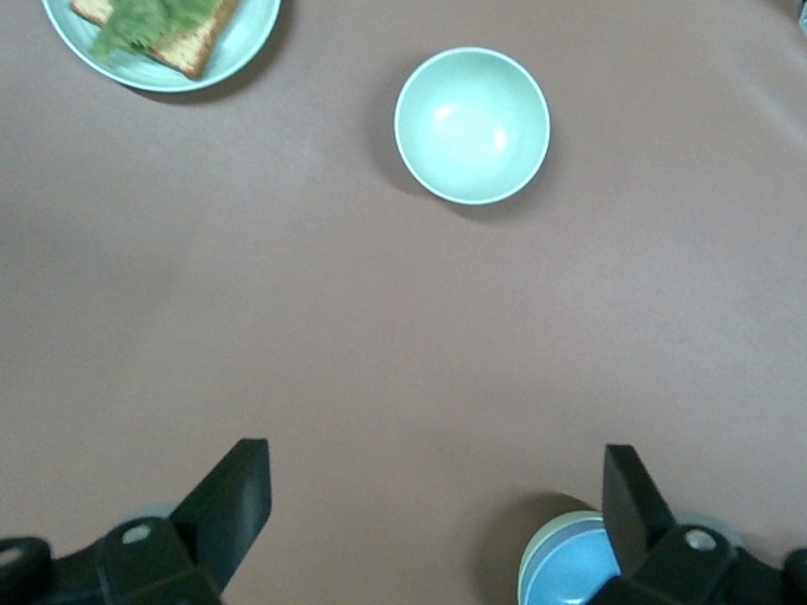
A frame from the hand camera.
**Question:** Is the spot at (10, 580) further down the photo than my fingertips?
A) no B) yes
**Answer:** B)

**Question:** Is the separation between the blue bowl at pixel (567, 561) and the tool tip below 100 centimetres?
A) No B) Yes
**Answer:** B)

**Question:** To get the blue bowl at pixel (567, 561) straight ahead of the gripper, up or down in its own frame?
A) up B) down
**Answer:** B)

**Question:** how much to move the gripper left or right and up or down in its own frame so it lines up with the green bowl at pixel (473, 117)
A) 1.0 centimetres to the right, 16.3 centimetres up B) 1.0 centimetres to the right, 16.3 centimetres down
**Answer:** A)

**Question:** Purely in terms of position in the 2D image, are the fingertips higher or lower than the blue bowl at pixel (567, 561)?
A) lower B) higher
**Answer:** B)

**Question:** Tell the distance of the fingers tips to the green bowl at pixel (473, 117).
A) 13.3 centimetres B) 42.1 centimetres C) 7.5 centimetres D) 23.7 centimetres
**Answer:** B)

